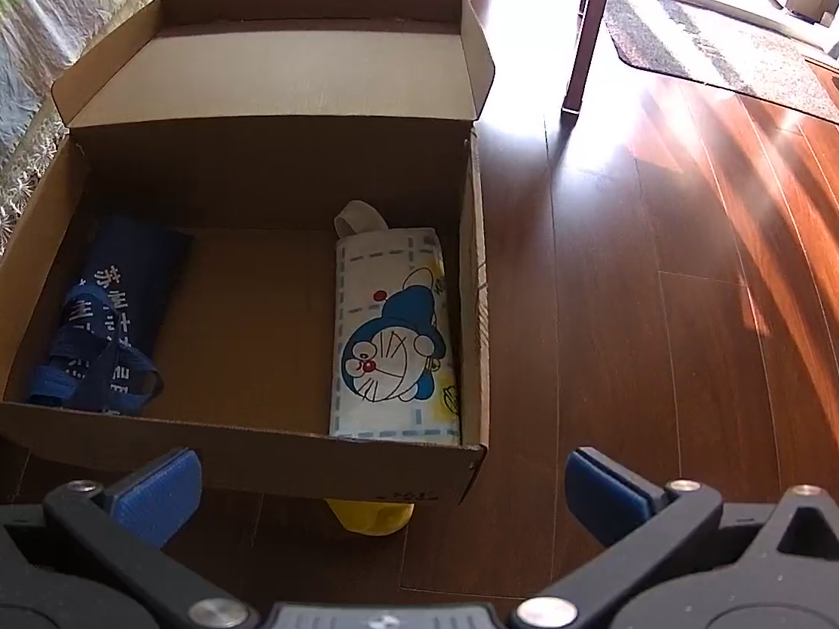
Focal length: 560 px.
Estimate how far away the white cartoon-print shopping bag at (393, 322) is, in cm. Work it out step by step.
Real span: about 8.4 cm
Edge pixels: (335, 321), (449, 324)
Span in pixels = sqrt((449 - 335)^2 + (324 - 321)^2) = 114 px
Depth = focal length * real span / span in pixels = 560 * 8.4 / 114 = 41.3 cm
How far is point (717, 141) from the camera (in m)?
0.84
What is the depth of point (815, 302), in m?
0.66
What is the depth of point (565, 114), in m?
0.86
